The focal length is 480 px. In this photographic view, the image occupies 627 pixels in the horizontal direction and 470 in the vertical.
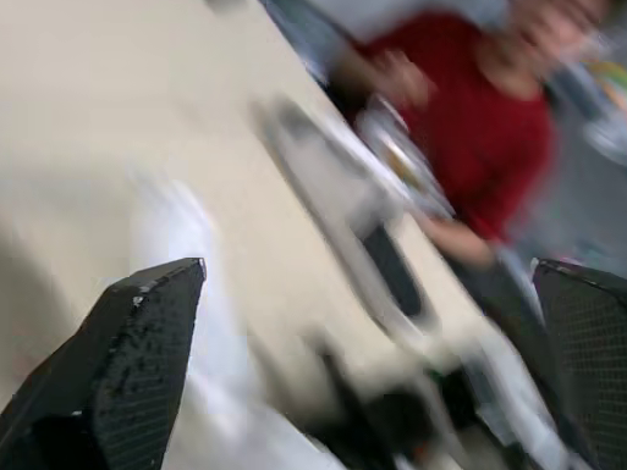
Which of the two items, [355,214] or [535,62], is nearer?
[355,214]

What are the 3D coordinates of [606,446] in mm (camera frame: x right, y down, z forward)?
(47, 34, 74)

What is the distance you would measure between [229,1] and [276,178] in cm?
31.9

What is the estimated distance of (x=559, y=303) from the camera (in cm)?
9.1

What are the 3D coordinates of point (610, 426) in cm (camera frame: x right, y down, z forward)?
(4.7, 3.0, 7.3)

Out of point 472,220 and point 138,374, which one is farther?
point 472,220

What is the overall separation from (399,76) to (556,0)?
0.299 m

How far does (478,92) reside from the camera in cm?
91.6

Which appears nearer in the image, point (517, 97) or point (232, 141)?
point (232, 141)

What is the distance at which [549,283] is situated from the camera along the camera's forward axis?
0.314 ft

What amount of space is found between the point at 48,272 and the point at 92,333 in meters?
0.170

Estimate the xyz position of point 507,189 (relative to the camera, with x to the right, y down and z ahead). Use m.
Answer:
(0.380, -0.088, 0.926)

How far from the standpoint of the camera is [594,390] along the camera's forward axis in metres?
0.077

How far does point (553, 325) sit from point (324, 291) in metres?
0.302

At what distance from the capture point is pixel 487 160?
93.0 cm

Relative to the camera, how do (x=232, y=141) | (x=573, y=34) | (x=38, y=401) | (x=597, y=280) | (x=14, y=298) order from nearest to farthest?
1. (x=38, y=401)
2. (x=597, y=280)
3. (x=14, y=298)
4. (x=232, y=141)
5. (x=573, y=34)

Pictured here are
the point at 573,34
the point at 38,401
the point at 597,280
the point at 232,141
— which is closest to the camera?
the point at 38,401

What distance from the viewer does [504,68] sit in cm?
88.2

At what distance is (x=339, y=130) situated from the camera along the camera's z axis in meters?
0.457

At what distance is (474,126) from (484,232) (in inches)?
8.25

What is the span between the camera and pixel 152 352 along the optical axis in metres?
0.075

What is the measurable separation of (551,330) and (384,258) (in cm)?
36.0

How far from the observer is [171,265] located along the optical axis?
9.6 cm
